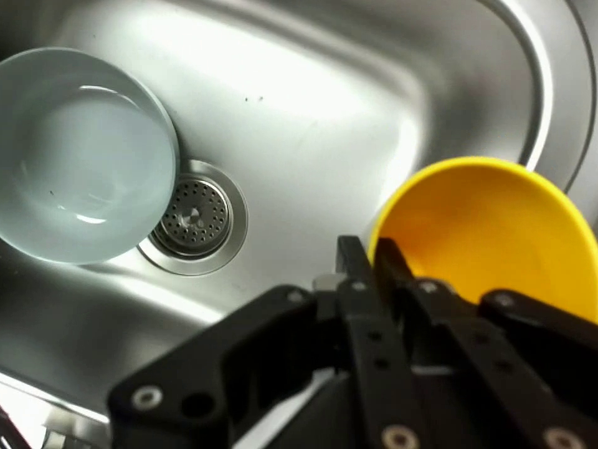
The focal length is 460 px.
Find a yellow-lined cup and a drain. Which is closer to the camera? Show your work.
Yellow-lined cup: at (488, 229), depth ≈ 18.9 cm
Drain: at (192, 229), depth ≈ 44.3 cm
Compare the depths: 18.9 < 44.3
Closer to the camera: yellow-lined cup
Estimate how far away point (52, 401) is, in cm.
32.4
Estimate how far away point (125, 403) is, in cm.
8.4
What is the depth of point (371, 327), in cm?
10.1
